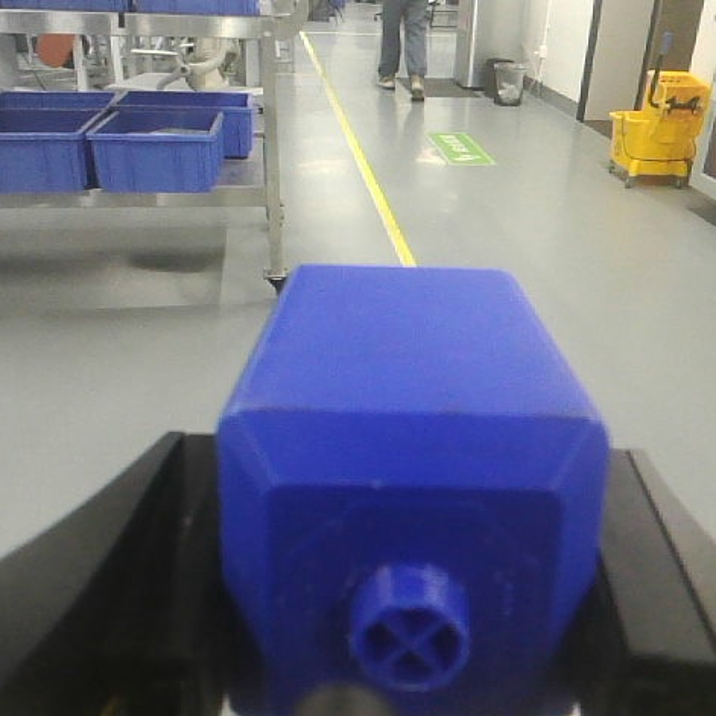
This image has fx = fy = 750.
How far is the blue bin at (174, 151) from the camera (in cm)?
214.5
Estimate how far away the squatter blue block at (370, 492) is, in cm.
8.3
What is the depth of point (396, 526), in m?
0.079
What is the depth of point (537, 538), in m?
0.079
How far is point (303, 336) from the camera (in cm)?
10.2
